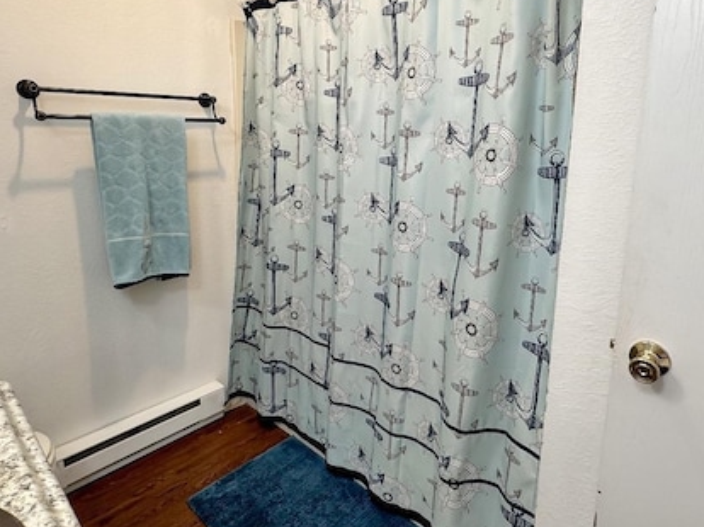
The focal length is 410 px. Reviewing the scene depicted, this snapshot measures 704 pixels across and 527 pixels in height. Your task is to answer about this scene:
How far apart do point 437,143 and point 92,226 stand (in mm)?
1225

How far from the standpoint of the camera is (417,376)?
1.36 metres

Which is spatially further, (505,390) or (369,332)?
(369,332)

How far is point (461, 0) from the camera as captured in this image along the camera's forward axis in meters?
0.99

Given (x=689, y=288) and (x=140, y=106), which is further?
(x=140, y=106)

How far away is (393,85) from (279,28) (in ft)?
2.02

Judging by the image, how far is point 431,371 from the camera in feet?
4.30

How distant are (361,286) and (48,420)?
120 cm

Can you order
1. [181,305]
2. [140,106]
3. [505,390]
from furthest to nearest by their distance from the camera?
[181,305]
[140,106]
[505,390]

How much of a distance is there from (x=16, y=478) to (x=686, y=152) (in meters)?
1.20

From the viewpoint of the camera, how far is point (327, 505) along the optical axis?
62.7 inches

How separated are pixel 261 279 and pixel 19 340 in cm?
83

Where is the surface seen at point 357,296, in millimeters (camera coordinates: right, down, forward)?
(23, 105, 1478)

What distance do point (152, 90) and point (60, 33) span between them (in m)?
0.30

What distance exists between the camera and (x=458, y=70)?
1033mm

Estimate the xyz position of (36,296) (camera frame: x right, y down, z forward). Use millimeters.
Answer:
(-1042, 96, 1406)

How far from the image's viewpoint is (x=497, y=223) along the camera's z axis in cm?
104

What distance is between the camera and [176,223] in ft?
5.06

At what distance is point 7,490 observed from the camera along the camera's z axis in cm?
72

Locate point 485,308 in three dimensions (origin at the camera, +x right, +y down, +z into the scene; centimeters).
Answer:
(36, 11, 111)

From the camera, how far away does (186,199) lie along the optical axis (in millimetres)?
1537

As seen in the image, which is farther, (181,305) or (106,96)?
(181,305)

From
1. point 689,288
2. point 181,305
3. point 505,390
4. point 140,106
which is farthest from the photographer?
point 181,305
